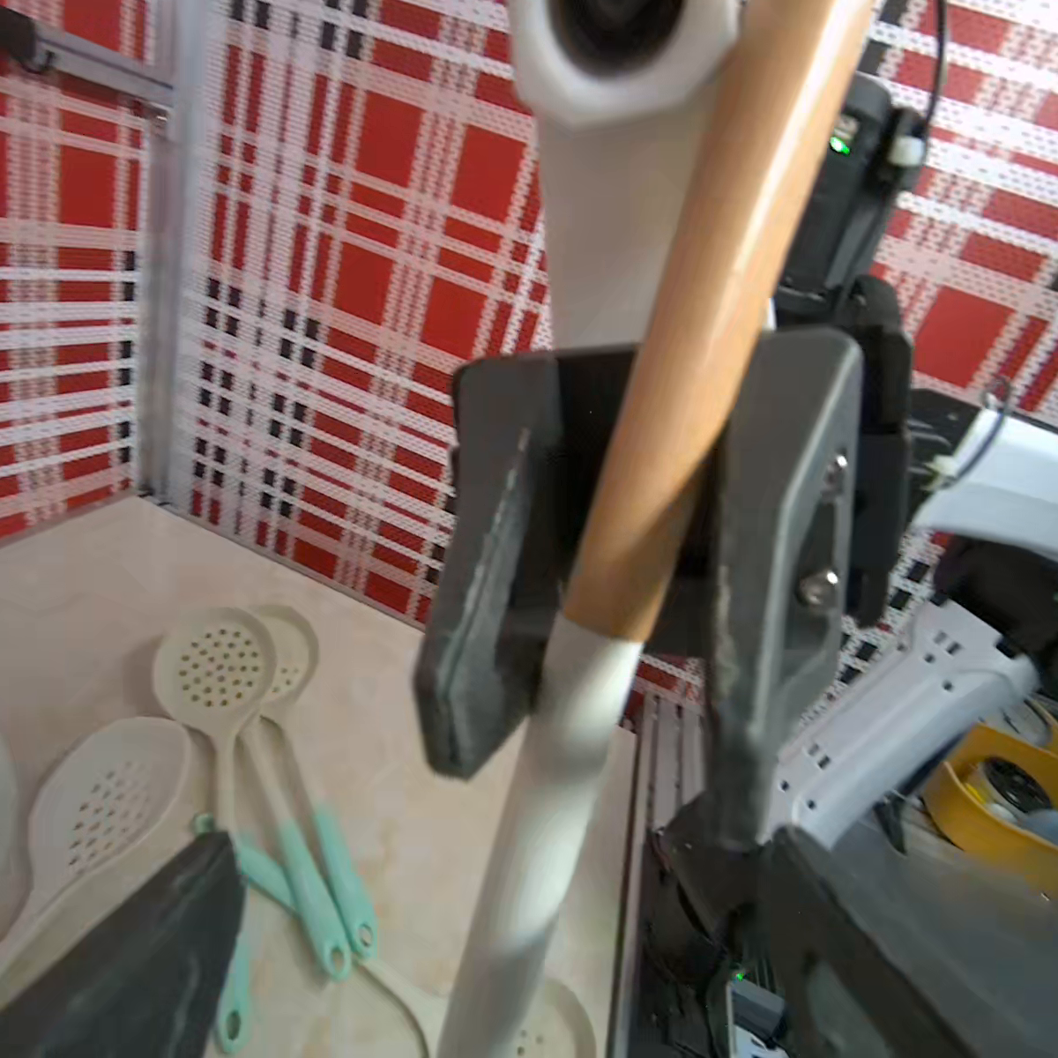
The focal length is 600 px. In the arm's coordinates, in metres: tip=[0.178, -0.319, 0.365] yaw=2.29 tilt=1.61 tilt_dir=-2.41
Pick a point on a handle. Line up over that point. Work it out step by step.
Handle: pixel (657, 476)
Going straight down, the gripper lands at: (453, 974)
Gap right in the image ≈ 0.010 m
Gap up in the image ≈ 0.023 m
Image right, in the arm's axes = (cos(yaw), sin(yaw)) = (cos(2.29), sin(2.29)) = (-0.659, 0.752)
Image up, in the arm's axes = (-sin(yaw), cos(yaw)) = (-0.752, -0.659)
Move = gap right × image right + gap up × image up = 0.010 × (-0.659, 0.752) + 0.023 × (-0.752, -0.659) = (-0.024, -0.008) m
New position = tip + move = (0.178, -0.319) + (-0.024, -0.008) = (0.154, -0.327) m
Length of the move = √((-0.024)² + (-0.008)²) = 0.025 m
Already lined up (within 0.02 m)? 0.025 ≥ 0.02, so no
